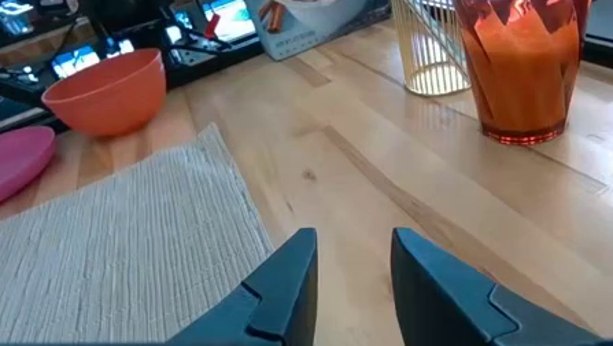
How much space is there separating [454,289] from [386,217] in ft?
0.79

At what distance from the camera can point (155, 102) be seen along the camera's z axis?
1.875 ft

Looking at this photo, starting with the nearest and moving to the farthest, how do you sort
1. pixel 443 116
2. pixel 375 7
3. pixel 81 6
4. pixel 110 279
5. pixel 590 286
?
pixel 590 286, pixel 110 279, pixel 443 116, pixel 81 6, pixel 375 7

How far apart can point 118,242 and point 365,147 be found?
22.6 cm

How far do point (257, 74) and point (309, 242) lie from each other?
0.57m

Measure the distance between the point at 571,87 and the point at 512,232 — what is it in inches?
4.88

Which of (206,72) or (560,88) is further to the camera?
(206,72)

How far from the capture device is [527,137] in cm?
32.7

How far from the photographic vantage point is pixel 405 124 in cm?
40.9

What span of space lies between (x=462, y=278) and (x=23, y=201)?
1.766ft

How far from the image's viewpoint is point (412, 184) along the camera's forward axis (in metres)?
0.33

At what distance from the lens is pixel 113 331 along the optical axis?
0.964 ft

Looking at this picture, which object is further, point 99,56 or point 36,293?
point 99,56

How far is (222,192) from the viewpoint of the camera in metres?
0.40

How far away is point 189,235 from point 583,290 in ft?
0.90

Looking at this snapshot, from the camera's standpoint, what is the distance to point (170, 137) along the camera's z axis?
533mm

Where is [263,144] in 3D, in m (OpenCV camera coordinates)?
(-0.043, -0.028, 0.454)

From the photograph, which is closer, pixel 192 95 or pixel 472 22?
pixel 472 22

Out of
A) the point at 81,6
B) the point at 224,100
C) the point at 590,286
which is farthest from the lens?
the point at 224,100

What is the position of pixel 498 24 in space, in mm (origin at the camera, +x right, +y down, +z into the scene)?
(124, -96, 283)

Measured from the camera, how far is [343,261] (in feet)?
0.95

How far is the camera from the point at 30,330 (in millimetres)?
317

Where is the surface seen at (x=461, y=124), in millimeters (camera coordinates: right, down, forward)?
(135, -42, 382)
